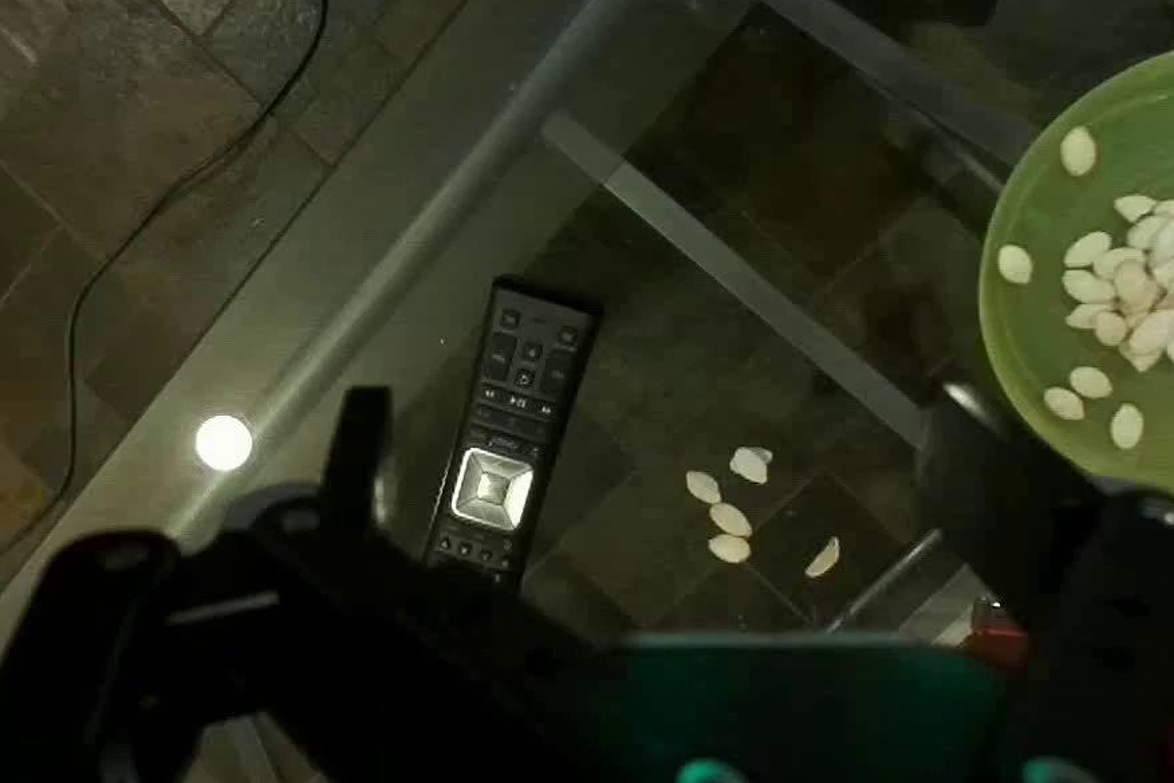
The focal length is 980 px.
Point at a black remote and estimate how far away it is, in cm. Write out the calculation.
Location: (539, 326)
Edges: (461, 419), (557, 448)
Apparent span = √((557 - 461)² + (448 - 419)²) = 100 px
Physical span ≈ 4.6 cm
Depth = focal length × physical span / apparent span = 980 × 4.6 / 100 = 45.1 cm
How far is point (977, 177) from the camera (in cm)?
43.5
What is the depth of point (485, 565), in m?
0.46
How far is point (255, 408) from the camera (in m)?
0.51
